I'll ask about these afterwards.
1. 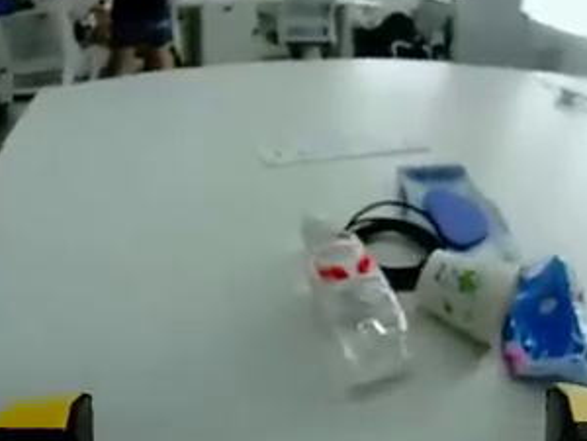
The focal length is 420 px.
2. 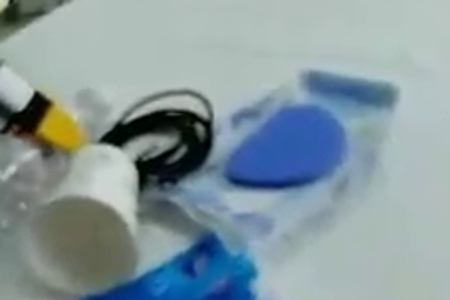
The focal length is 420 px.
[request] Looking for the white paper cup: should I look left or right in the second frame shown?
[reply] left
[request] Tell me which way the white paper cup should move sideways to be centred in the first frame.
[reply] left
